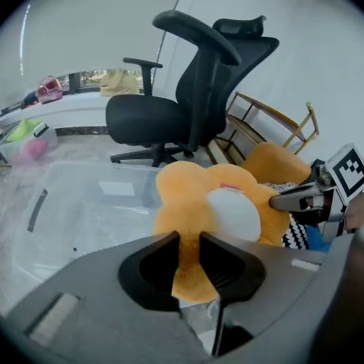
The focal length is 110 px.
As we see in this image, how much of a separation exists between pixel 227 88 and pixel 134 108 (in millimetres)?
390

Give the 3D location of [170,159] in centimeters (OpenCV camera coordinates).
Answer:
(-7.4, -15.3, 70.7)

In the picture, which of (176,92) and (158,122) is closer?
(158,122)

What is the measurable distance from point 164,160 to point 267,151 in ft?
1.91

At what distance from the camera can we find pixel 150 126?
12.31 inches

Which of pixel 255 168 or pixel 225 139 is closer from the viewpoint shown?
pixel 255 168

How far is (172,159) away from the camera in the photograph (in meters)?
0.71

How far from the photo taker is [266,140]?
0.80m

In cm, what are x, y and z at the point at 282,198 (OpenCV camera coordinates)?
(17.7, 3.0, 14.4)

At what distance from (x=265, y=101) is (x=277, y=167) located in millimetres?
962

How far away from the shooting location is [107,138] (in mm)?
893

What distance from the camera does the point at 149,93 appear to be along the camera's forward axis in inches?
22.89

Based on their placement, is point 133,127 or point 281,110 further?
point 281,110

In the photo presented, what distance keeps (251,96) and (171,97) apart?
0.76 meters

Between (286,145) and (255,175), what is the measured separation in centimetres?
36.1

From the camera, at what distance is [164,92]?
73.2 centimetres

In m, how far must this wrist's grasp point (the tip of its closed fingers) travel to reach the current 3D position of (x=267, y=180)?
0.39

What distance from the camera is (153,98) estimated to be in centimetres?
52.5

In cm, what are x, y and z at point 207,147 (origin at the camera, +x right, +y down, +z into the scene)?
(28.3, -39.1, 113.7)

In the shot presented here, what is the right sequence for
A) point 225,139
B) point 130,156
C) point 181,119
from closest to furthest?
point 181,119
point 130,156
point 225,139

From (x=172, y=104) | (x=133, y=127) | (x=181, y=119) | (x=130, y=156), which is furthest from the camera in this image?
(x=130, y=156)

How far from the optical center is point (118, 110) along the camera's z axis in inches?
13.97

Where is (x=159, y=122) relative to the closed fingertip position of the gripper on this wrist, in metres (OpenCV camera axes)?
(-0.091, -0.246, 0.215)

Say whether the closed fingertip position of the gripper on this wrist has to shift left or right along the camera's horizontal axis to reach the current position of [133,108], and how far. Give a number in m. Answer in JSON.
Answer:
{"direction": "left", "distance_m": 0.212}

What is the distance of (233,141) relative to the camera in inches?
44.96

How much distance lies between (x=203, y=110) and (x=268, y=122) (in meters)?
0.94
